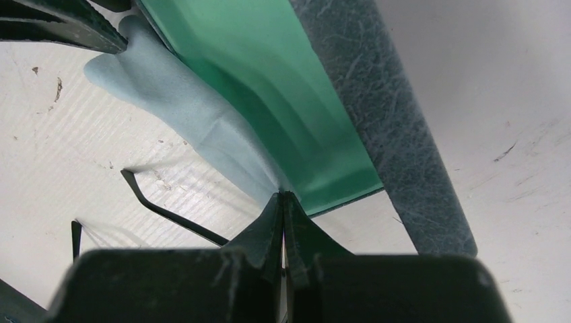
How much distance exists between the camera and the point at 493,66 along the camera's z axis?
0.138 meters

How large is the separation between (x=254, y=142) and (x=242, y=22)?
60 mm

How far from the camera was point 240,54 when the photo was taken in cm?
15.0

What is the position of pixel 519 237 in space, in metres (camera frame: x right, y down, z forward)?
(0.144, 0.045, 0.177)

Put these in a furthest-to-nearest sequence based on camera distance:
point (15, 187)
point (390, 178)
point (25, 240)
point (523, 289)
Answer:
point (25, 240) > point (15, 187) > point (523, 289) > point (390, 178)

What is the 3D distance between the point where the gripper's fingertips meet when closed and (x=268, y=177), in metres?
0.019

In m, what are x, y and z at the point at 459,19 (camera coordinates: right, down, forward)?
(0.079, -0.066, 0.131)

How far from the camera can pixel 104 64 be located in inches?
6.18

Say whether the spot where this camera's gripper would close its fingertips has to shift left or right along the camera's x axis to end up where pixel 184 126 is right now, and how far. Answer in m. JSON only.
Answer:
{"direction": "left", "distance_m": 0.056}

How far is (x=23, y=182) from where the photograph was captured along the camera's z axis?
222 mm

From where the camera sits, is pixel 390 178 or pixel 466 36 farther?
pixel 466 36

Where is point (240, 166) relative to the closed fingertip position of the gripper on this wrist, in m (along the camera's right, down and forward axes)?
(-0.025, -0.016, 0.018)

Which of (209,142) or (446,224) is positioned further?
(209,142)

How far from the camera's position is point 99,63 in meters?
0.157

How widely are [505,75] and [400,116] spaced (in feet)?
0.349

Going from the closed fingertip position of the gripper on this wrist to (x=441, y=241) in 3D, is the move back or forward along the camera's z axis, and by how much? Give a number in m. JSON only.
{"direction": "back", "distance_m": 0.065}

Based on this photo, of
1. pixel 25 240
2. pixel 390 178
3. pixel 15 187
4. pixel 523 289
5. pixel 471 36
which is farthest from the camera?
pixel 25 240

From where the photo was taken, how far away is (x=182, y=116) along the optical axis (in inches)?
6.32

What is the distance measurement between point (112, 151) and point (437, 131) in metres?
0.203

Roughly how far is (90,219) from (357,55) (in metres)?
0.246

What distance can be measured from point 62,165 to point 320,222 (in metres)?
0.189

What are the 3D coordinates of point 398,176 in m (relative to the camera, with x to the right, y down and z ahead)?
(0.030, 0.003, 0.079)

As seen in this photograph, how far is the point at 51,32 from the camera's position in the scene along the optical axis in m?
0.120

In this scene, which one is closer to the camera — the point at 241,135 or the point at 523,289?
the point at 241,135

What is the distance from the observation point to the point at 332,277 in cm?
3.1

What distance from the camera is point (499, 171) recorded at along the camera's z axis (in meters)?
0.160

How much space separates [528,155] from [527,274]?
88 millimetres
